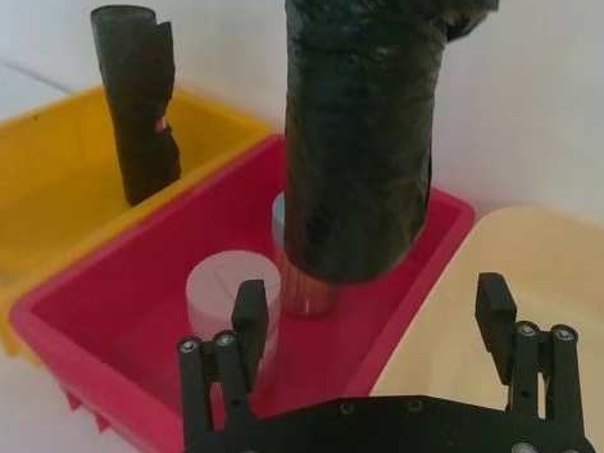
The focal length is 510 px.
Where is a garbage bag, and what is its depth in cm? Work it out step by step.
Pixel: (135, 46)
Endpoints: (109, 107), (170, 95)
Span in pixels = √((170 - 109)² + (107 - 95)²) = 62 px
Actual span ≈ 4.6 cm
Depth = focal length · actual span / span in pixels = 510 · 4.6 / 62 = 37.8 cm
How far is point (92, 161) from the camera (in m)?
0.473
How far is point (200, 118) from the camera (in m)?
0.457
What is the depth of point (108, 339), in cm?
31.4
